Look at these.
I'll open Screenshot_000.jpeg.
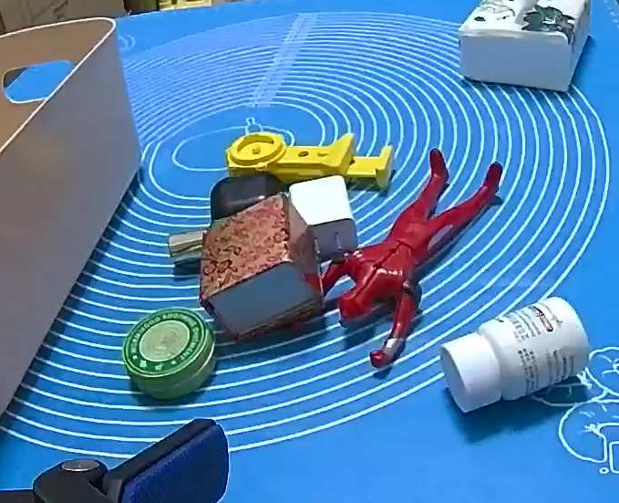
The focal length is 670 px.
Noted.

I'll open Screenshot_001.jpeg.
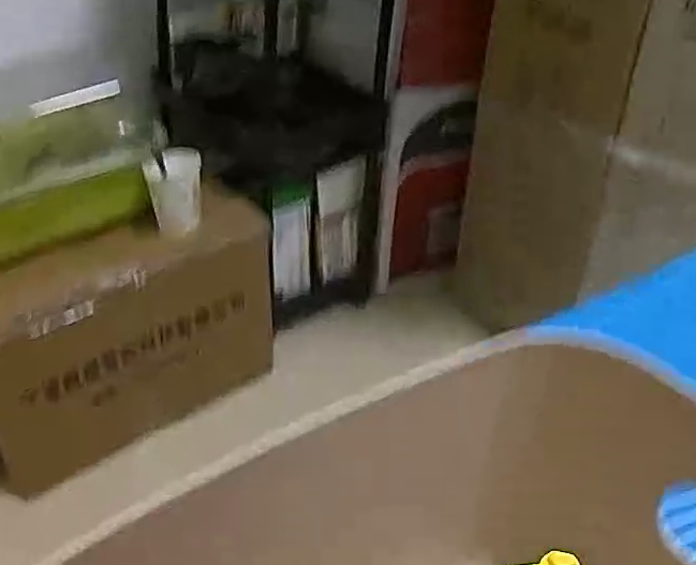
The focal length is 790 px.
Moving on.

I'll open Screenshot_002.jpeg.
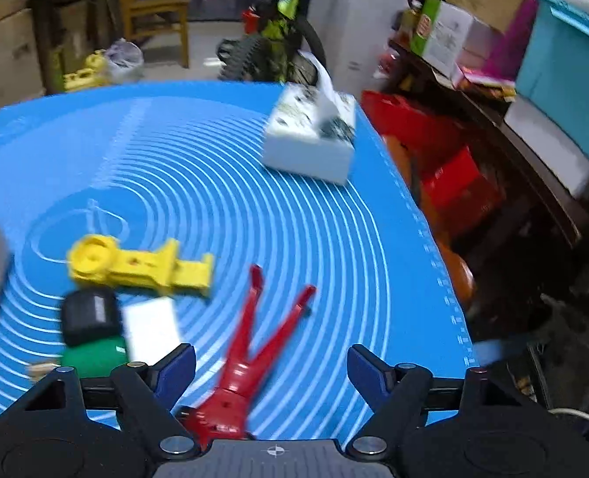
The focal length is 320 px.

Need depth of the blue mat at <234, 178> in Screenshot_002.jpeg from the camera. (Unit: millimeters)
322 mm.
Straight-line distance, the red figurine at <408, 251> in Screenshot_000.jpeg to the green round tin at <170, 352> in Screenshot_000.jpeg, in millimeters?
136 mm.
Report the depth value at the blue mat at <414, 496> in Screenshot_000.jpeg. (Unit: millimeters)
271 mm.
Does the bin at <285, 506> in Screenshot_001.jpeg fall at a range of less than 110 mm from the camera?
No.
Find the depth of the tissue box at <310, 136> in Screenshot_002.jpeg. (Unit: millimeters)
304 mm.
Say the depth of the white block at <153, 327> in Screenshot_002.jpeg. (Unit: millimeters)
183 mm.
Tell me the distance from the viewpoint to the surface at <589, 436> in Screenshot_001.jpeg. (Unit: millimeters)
255 mm.
